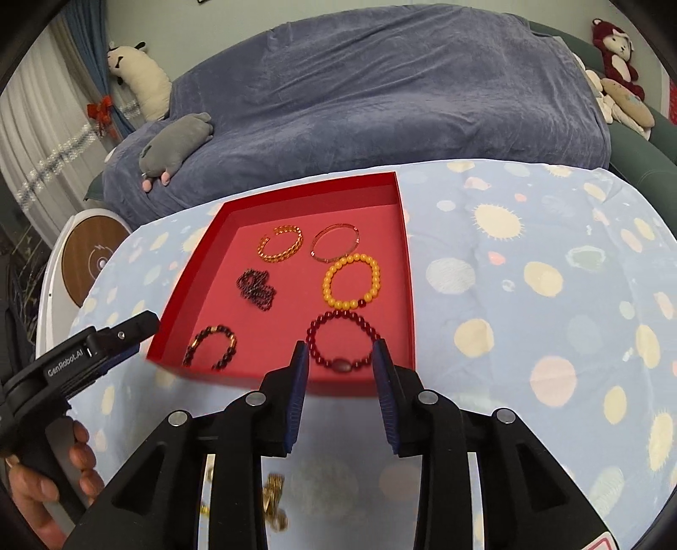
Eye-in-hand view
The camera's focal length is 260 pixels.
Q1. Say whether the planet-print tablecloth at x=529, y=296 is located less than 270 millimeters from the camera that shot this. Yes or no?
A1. yes

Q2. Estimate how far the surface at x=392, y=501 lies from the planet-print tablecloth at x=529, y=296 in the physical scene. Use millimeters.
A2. approx. 207 millimeters

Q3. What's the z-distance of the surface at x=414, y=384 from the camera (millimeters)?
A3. approx. 87 millimeters

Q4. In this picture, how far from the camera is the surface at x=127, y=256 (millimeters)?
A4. approx. 457 millimeters

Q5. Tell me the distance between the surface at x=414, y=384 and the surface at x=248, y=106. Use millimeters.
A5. approx. 1388 millimeters

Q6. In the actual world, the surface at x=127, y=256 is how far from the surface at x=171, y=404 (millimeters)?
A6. approx. 442 millimeters

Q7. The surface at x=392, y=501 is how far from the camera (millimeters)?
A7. approx. 131 millimeters

